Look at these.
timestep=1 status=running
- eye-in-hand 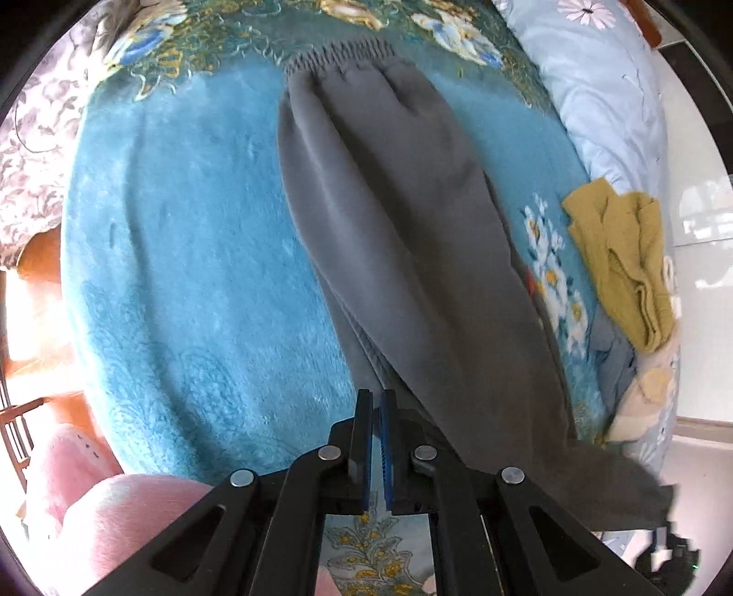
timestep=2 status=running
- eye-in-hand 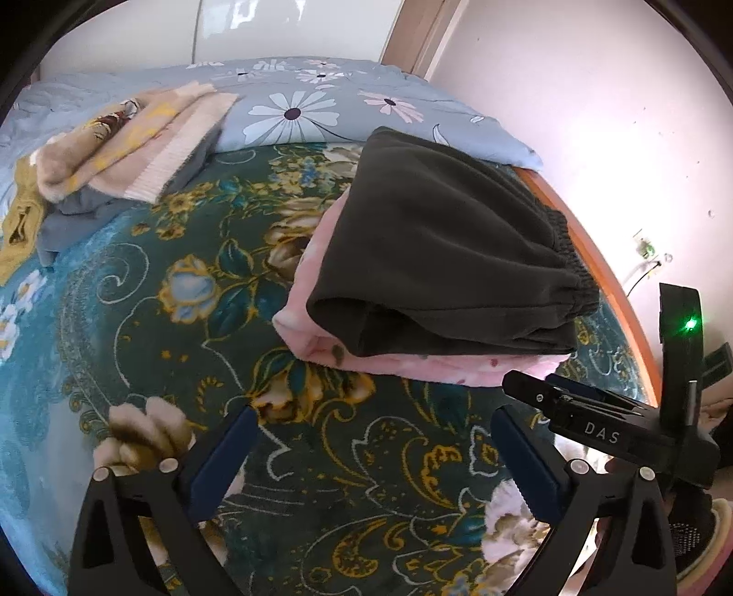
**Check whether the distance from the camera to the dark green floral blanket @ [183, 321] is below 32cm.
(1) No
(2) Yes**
2

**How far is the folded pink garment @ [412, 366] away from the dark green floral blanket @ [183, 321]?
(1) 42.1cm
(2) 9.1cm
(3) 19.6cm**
3

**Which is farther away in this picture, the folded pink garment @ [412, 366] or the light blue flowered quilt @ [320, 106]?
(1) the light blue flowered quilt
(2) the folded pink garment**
1

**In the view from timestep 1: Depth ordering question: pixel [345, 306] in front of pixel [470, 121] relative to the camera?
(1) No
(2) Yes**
2

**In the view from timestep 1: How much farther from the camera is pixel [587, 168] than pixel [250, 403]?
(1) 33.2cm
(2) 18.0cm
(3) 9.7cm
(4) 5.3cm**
2

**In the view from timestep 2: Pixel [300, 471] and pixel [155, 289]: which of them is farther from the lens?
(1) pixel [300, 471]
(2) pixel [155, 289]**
2

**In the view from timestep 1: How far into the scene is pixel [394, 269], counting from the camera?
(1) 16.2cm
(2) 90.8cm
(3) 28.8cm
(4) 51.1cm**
1

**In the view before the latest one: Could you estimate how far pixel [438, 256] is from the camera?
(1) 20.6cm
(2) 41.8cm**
1

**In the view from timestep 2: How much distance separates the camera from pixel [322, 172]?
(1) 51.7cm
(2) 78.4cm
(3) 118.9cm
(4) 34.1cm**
4

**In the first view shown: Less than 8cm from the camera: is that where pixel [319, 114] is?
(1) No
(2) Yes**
1

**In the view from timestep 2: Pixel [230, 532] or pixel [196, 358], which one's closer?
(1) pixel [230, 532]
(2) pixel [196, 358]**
1

